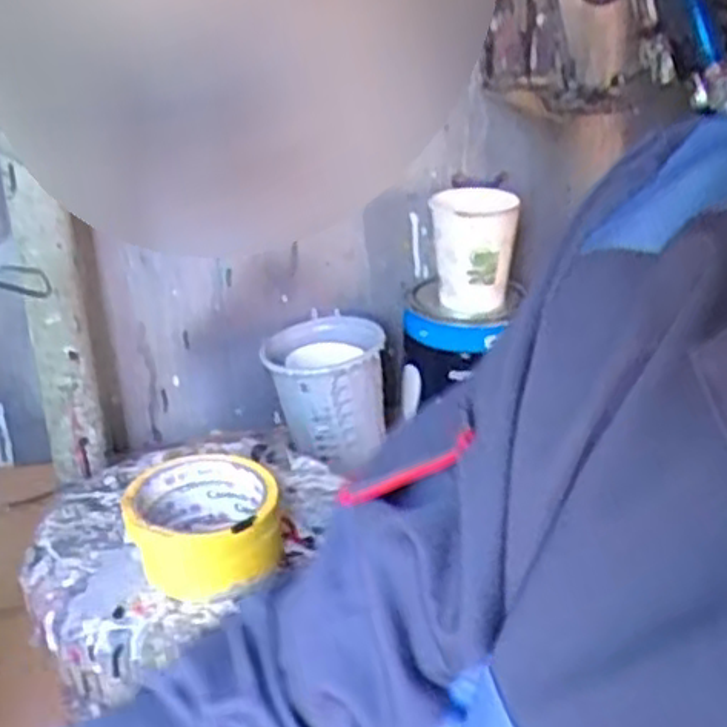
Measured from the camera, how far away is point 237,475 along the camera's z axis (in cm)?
59.3

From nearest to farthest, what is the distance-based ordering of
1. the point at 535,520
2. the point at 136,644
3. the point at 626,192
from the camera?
the point at 535,520
the point at 626,192
the point at 136,644

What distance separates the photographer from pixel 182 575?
0.542 metres

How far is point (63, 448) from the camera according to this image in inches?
28.30

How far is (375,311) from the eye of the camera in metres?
0.811

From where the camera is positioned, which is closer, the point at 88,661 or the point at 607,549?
the point at 607,549

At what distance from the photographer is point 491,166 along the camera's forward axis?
0.794 metres

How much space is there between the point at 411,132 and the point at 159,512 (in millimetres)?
499

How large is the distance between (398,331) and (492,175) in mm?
156

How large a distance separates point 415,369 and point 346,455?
9.3 cm

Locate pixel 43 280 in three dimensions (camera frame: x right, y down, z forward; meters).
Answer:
(-0.232, -0.060, 0.670)

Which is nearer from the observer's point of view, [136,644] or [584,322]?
[584,322]

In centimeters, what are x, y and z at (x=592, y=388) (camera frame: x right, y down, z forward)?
(5.9, 0.6, 24.2)

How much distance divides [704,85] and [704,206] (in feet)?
1.224

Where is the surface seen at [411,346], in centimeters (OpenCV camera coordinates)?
(3.9, -1.4, 77.4)

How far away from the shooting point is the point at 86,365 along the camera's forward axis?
0.703 m

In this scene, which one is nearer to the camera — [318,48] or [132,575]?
[132,575]

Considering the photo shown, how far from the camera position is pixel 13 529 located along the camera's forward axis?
0.722 metres

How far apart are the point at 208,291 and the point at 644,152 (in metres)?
0.550

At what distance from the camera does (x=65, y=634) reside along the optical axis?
0.535m

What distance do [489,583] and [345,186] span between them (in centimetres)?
68.5

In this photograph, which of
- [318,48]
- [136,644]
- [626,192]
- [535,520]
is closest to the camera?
[535,520]

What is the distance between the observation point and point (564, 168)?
0.817 metres
